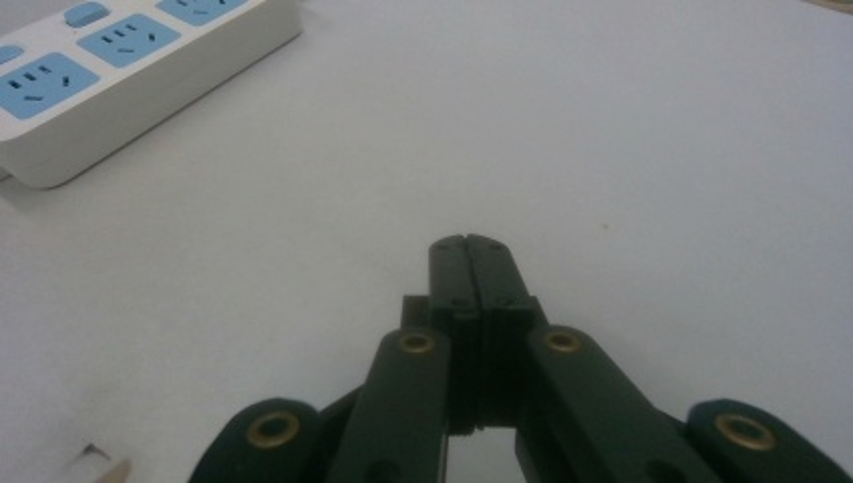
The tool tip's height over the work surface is 5.4 cm.
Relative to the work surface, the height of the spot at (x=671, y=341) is 0.0 cm.
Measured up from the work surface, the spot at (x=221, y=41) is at 2.1 cm.
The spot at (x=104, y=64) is 2.9 cm above the work surface.
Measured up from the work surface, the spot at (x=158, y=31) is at 2.9 cm.
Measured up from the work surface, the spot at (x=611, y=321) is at 0.0 cm.
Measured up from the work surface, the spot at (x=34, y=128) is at 2.8 cm.
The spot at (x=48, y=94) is 2.9 cm above the work surface.
